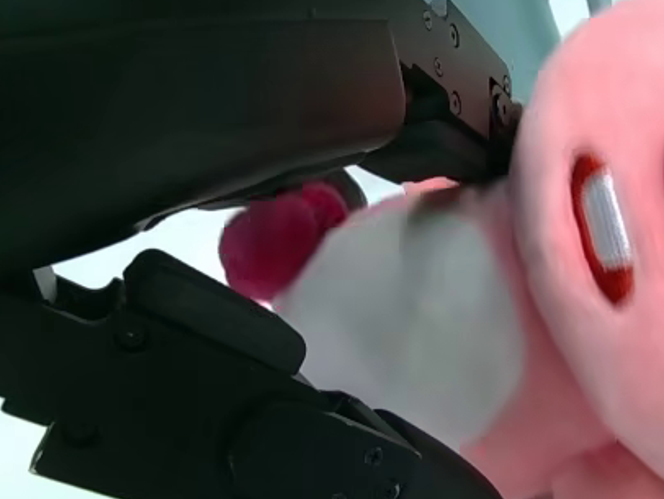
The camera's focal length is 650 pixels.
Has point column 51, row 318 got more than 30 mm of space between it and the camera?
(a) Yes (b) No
(a)
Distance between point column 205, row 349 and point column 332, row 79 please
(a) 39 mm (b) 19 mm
(a)
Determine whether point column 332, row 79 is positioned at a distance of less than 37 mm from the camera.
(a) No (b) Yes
(a)
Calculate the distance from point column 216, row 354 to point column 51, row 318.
21 mm
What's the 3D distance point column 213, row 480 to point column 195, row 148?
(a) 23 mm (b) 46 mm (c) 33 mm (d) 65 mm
(b)
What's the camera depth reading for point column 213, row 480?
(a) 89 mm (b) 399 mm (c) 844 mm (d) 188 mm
(a)
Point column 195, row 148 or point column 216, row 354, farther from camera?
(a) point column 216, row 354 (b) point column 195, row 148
(a)
